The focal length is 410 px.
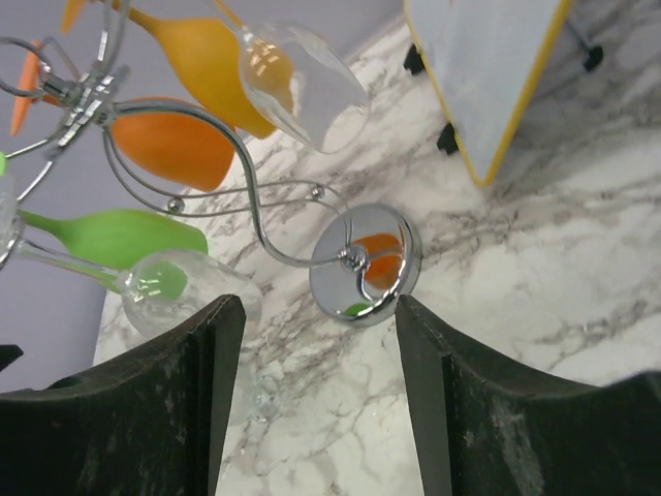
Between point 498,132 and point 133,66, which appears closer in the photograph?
point 498,132

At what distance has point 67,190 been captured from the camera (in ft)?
2.729

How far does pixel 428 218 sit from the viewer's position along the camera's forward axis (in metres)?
0.446

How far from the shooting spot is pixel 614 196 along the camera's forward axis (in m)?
0.336

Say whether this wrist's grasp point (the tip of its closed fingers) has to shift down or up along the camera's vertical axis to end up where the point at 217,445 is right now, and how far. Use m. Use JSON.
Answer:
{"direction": "down", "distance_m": 0.036}

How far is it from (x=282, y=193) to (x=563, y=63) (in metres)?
0.402

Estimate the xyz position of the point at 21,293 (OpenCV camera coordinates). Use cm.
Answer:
(-66.4, 9.1, 84.9)

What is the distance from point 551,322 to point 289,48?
0.980 ft

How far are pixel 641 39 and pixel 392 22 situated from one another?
1.145 feet

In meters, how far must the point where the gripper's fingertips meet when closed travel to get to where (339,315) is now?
0.311

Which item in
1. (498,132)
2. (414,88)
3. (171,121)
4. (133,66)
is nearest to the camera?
(498,132)

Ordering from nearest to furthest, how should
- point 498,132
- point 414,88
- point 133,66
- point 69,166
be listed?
point 498,132 → point 414,88 → point 133,66 → point 69,166

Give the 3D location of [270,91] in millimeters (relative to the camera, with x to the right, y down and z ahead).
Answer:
(-47, -119, 300)

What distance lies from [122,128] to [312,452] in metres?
0.373

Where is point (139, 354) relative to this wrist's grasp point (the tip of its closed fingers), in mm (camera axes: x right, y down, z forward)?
(-37, 4, -59)

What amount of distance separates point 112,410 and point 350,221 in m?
0.437

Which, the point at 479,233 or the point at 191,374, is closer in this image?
the point at 191,374

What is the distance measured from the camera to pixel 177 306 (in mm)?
274

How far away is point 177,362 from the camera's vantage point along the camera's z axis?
0.087 meters

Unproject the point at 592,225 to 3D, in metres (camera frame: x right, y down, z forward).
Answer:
(0.219, -0.021, 0.339)

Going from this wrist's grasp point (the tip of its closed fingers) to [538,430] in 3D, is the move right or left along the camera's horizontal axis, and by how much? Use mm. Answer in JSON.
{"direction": "right", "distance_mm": 31}

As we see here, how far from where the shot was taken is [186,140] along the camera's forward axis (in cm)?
37.9

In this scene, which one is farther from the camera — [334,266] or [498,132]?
[334,266]

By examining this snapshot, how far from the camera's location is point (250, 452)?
0.490m

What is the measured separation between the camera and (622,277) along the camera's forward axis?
0.312m

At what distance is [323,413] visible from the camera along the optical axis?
0.443 metres

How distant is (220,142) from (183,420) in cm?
34.5
